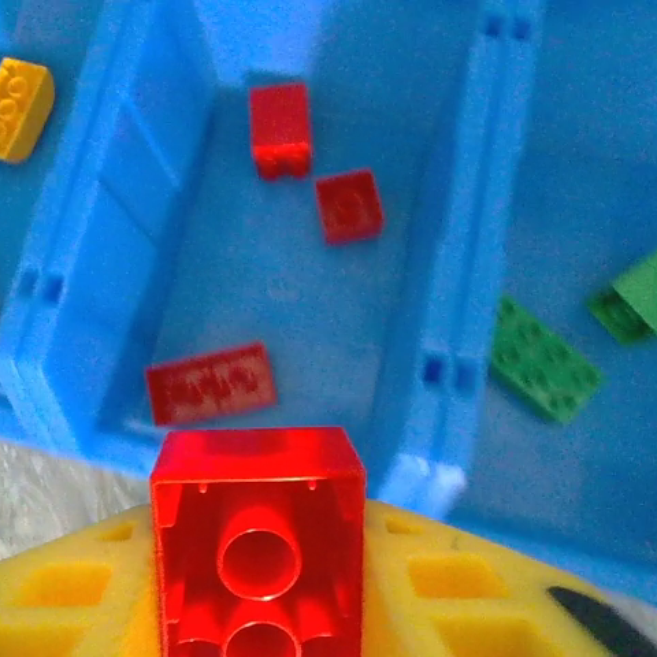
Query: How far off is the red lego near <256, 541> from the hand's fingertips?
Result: That's about 0.9 inches.
